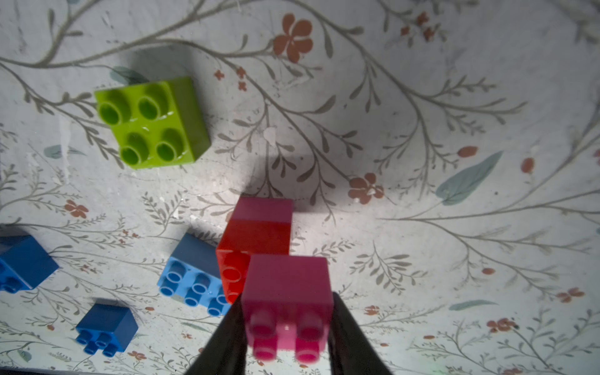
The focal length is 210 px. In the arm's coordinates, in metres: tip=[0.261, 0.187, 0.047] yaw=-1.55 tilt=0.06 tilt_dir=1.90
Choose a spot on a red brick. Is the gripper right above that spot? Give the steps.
Red brick: pixel (256, 240)
Where the gripper would land: (292, 303)
Error right in the picture ≈ -0.019 m
Error up in the picture ≈ 0.021 m
Picture right, in the arm's axes = (cos(yaw), sin(yaw)) = (cos(-1.55), sin(-1.55)) = (0.021, -1.000)
Picture up, in the arm's axes = (-sin(yaw), cos(yaw)) = (1.000, 0.021)
Move = error right × picture right + error up × picture up = -0.019 × (0.021, -1.000) + 0.021 × (1.000, 0.021) = (0.021, 0.019) m
Goal = tip + move = (0.261, 0.187) + (0.021, 0.019) = (0.282, 0.206) m
Distance to move = √(0.021² + 0.019²) = 0.028 m
Lined up (within 0.02 m)? 0.028 ≥ 0.02, so no
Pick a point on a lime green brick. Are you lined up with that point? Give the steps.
Lime green brick: pixel (152, 123)
Where the gripper would land: (292, 303)
Error right in the picture ≈ -0.059 m
Error up in the picture ≈ 0.069 m
Picture right, in the arm's axes = (cos(yaw), sin(yaw)) = (cos(-1.55), sin(-1.55)) = (0.021, -1.000)
Picture up, in the arm's axes = (-sin(yaw), cos(yaw)) = (1.000, 0.021)
Move = error right × picture right + error up × picture up = -0.059 × (0.021, -1.000) + 0.069 × (1.000, 0.021) = (0.068, 0.060) m
Goal = tip + move = (0.261, 0.187) + (0.068, 0.060) = (0.329, 0.247) m
Distance to move = √(0.068² + 0.060²) = 0.091 m
Lined up (within 0.02 m)? 0.091 ≥ 0.02, so no
